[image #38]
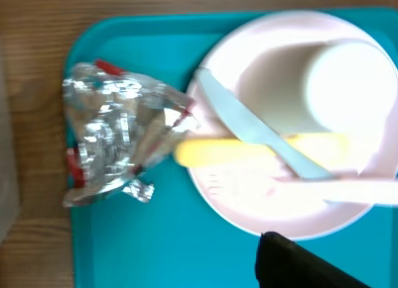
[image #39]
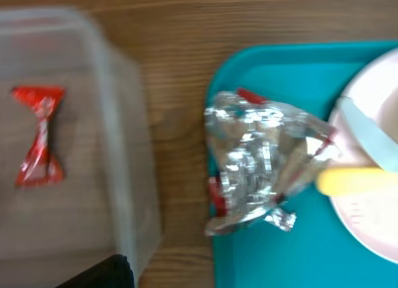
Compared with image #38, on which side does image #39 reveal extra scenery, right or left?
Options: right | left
left
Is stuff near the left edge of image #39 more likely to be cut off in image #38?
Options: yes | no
yes
